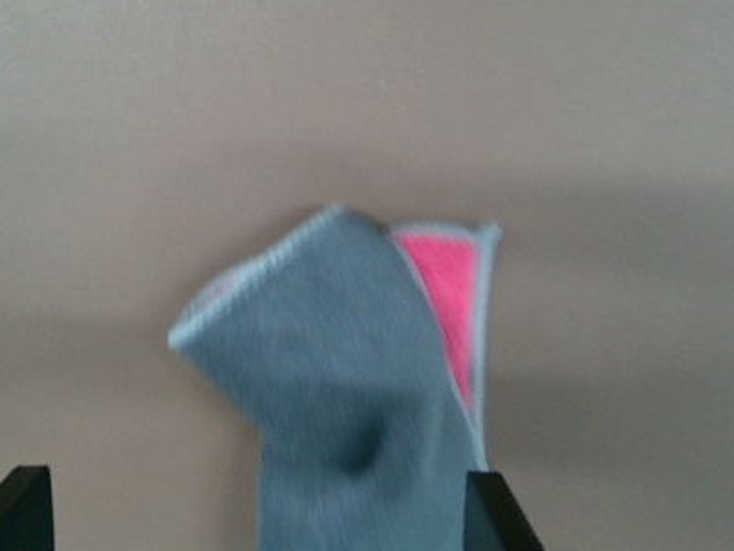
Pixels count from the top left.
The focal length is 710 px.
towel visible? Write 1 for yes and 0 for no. 1
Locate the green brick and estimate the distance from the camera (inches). I can't answer that: there isn't a green brick in the photo.
